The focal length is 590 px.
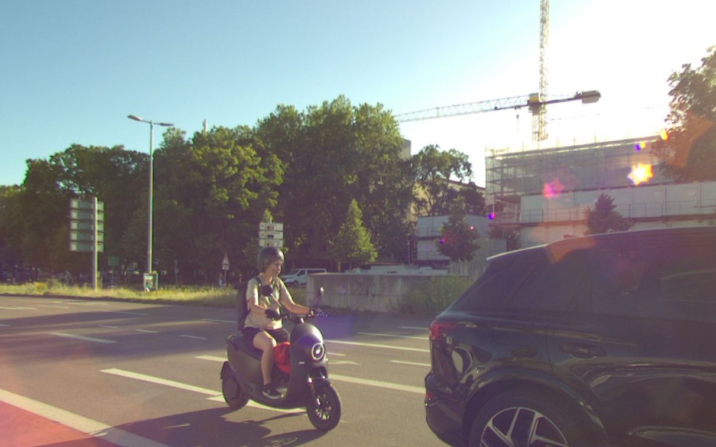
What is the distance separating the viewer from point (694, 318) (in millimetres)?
2764

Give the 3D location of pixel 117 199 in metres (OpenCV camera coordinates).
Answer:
(-31.58, -2.95, 78.92)

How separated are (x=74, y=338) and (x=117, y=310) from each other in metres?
9.28

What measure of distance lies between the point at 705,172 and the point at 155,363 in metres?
57.7

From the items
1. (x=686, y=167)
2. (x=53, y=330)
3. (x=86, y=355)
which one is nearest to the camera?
(x=86, y=355)

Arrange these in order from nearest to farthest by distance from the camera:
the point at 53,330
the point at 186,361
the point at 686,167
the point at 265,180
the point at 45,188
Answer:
1. the point at 186,361
2. the point at 53,330
3. the point at 686,167
4. the point at 265,180
5. the point at 45,188

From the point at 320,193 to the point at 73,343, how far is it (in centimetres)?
6244

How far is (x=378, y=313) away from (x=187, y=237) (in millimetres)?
48271

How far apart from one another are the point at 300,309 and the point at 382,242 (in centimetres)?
7191

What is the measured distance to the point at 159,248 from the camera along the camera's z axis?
59.9 metres

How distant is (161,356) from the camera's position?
10.1 meters

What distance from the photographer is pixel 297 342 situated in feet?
19.3

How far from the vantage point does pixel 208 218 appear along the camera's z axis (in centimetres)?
6923

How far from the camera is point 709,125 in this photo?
51799 millimetres

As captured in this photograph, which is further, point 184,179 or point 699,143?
point 184,179

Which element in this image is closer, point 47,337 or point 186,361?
point 186,361

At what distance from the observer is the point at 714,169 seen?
169ft

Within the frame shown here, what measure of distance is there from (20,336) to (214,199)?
4648cm

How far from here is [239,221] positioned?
2788 inches

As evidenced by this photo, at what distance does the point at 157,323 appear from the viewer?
16383mm

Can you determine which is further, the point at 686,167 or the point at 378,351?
the point at 686,167

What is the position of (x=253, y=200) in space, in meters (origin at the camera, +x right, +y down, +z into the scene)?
(-11.13, -2.34, 63.43)

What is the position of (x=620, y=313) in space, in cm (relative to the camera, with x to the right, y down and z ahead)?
(142, 47, 311)
